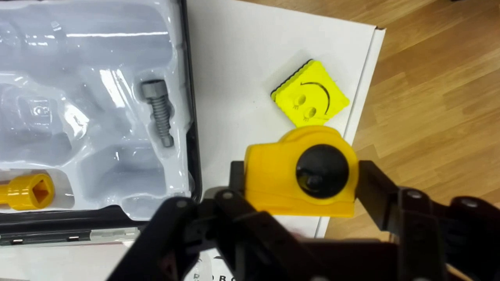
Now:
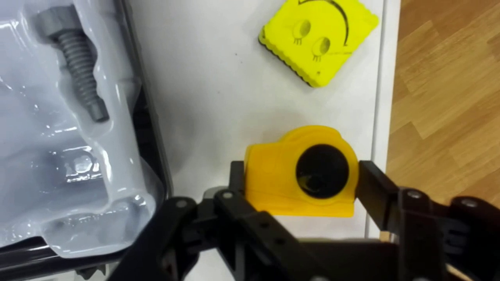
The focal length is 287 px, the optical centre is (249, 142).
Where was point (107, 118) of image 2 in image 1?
[172, 146]
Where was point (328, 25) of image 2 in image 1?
[317, 100]
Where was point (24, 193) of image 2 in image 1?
[107, 176]
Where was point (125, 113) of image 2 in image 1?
[184, 145]
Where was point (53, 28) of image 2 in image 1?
[150, 95]
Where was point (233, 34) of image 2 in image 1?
[254, 88]
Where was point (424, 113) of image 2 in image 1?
[384, 139]
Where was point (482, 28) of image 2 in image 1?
[441, 84]
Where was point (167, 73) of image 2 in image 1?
[205, 107]
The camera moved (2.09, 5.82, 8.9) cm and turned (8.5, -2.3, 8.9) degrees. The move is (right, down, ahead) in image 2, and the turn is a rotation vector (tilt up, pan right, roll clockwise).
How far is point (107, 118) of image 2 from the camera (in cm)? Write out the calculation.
In image 1: (172, 146)
Lens distortion: small
Without the rotation = (172, 146) rotated by (-8.5, 2.3, -8.9) degrees = (188, 200)
Parallax in y = 200 - 118 = 82 px
Pixels from centre = 200 - 142 = 58 px
Depth = (focal length * move down - pixels from centre * move ahead) / parallax = (287 * 5.82 - 58 * 8.9) / 82 = (1670.34 - 516.2) / 82 = 1154.14 / 82 = 14.1 cm
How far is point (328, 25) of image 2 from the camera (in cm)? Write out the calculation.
In image 1: (317, 100)
Lens distortion: small
Without the rotation = (317, 100) rotated by (-8.5, 2.3, -8.9) degrees = (324, 132)
Parallax in y = 132 - 25 = 107 px
Pixels from centre = 132 - 142 = -10 px
Depth = (focal length * move down - pixels from centre * move ahead) / parallax = (287 * 5.82 - (-10) * 8.9) / 107 = (1670.34 - (-89)) / 107 = 1759.34 / 107 = 16.4 cm
